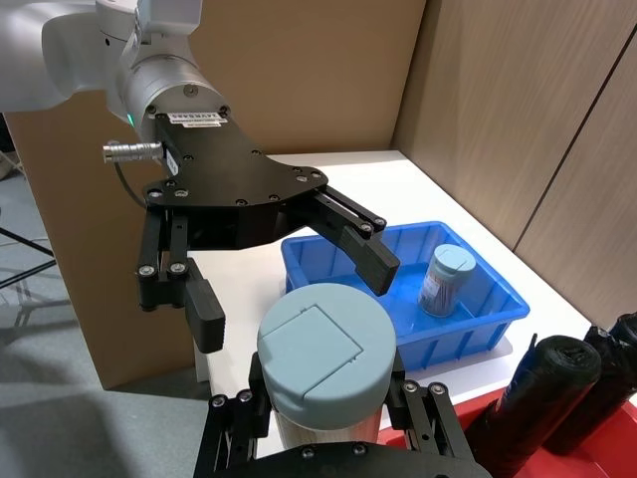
How much further away from here is the surface at <90, 295> than the surface at <132, 65> (m)? No need to be exact.
0.58

What's the distance from my viewpoint to the surface at <131, 336> (m)? No need to be exact.
0.94

From the surface at <546, 230>, how far is the surface at <339, 116> (m)? No need to be exact.
0.45

